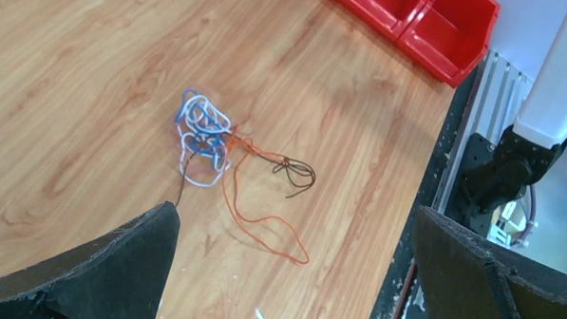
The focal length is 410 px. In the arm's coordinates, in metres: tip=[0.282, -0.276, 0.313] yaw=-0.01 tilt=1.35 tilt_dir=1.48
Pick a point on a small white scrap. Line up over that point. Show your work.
Small white scrap: at (260, 316)
Going straight down, the gripper lands at: (190, 305)
Gap right in the picture: about 0.074 m
Gap up in the picture: about -0.007 m
Picture right, in the arm's axes = (cos(yaw), sin(yaw)) = (cos(-0.01), sin(-0.01)) = (1.000, -0.010)
Picture up, in the arm's axes = (-sin(yaw), cos(yaw)) = (0.010, 1.000)
Move = gap right * picture right + gap up * picture up = 0.074 * (1.000, -0.010) + (-0.007) * (0.010, 1.000) = (0.074, -0.008) m
Target = tip + move = (0.282, -0.276) + (0.074, -0.008) = (0.356, -0.284) m
Distance to move = sqrt(0.074^2 + (-0.008)^2) = 0.074 m
Already lined up (within 0.02 m)? 0.074 >= 0.02, so no
